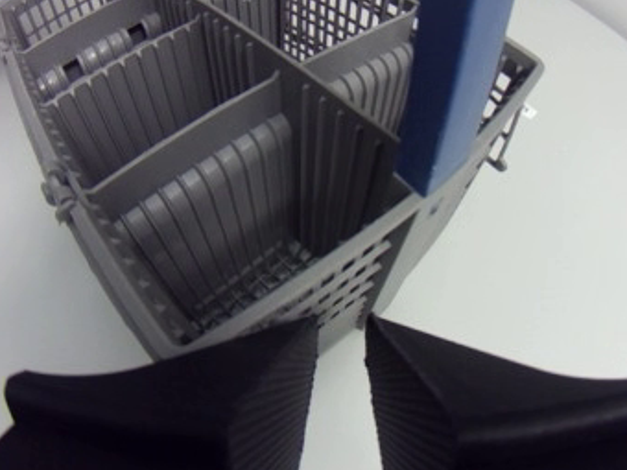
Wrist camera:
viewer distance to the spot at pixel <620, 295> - 20.7 cm
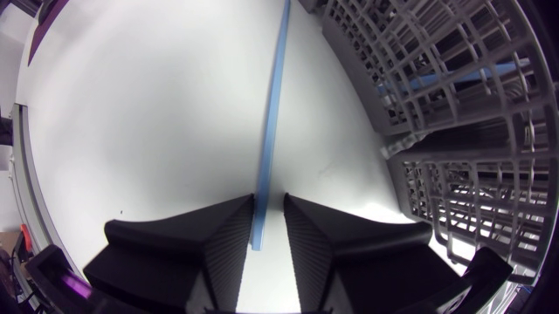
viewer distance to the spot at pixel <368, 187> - 11.4 cm
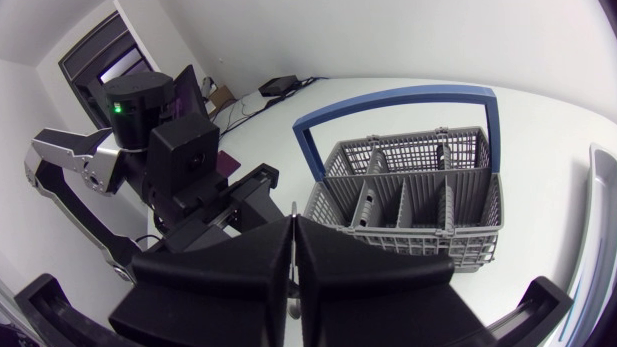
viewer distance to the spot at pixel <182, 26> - 173.5 cm
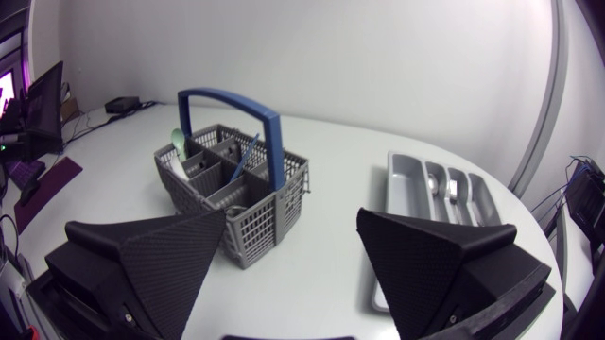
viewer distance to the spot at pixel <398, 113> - 66.6 cm
